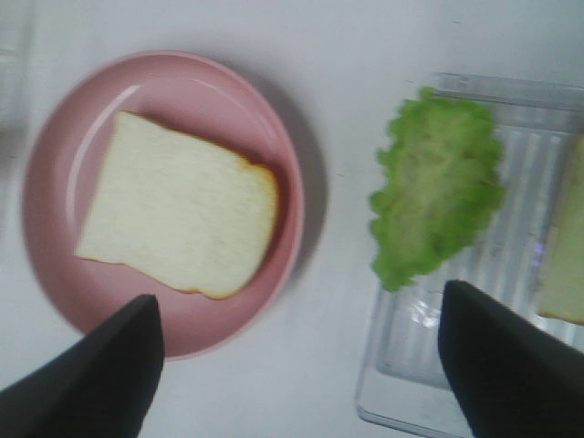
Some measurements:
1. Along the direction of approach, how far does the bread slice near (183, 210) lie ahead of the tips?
About 0.181 meters.
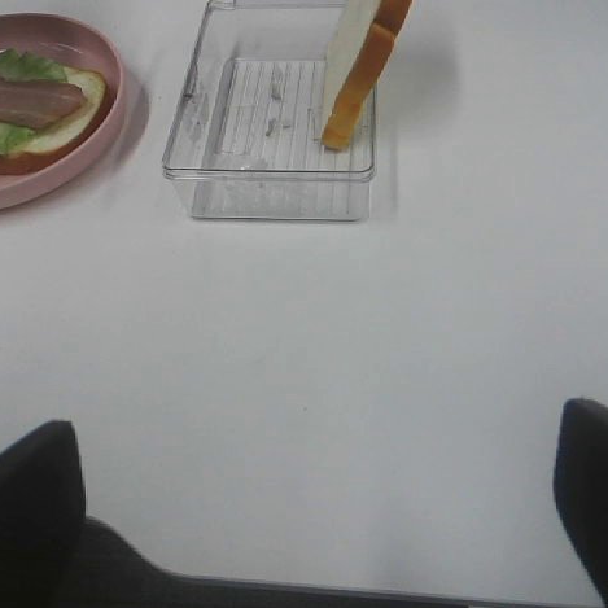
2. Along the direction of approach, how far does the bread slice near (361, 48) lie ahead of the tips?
About 0.313 meters.
